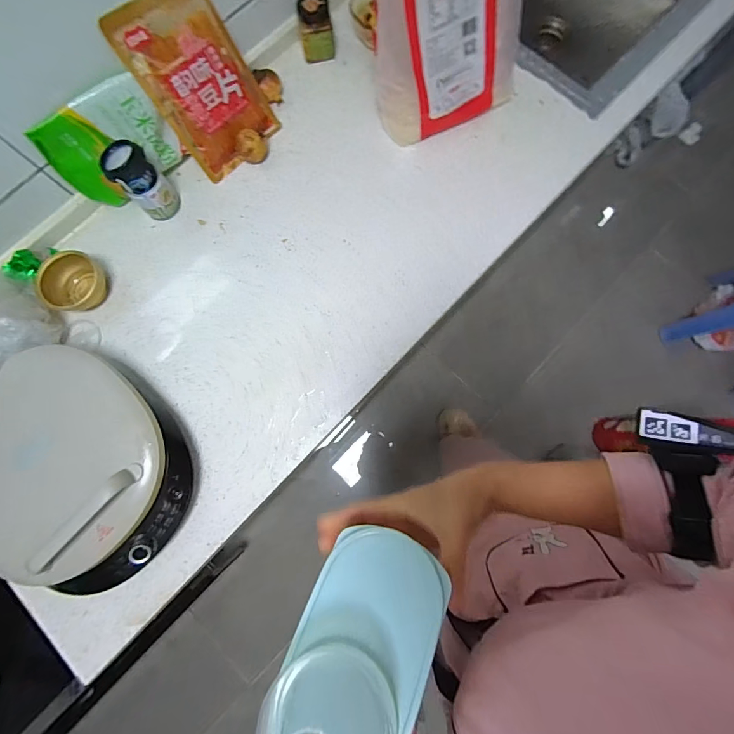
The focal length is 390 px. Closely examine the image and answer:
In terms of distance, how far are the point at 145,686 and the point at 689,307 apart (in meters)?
2.482

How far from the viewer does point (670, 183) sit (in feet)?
6.030

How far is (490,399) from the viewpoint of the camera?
1.402m

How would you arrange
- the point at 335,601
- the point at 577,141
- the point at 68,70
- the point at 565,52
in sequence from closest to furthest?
the point at 335,601 < the point at 68,70 < the point at 577,141 < the point at 565,52

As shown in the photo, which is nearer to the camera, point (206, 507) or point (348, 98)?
point (206, 507)

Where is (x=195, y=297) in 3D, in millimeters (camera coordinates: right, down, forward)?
(-300, -123, 666)

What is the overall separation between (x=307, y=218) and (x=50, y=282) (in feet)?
1.469

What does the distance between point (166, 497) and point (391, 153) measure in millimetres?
687

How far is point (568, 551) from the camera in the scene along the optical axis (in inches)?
17.58

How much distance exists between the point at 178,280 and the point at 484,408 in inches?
42.82

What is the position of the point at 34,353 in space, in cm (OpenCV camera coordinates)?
(-47.4, -2.2, 54.1)

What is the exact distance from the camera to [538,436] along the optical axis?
54.70 inches

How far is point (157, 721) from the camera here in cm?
151.2

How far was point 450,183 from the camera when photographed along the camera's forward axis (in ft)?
2.286

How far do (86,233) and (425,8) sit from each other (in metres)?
0.668

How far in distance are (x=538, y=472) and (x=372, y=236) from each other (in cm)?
47.9

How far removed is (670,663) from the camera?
0.194 meters

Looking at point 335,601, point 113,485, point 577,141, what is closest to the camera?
point 335,601

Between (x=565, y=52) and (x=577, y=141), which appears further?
(x=565, y=52)

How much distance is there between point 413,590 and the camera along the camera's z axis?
0.991ft

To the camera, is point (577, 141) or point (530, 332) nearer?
point (577, 141)

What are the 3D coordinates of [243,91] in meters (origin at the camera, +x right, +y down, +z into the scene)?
(-0.218, -0.488, 0.655)

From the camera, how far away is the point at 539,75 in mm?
738
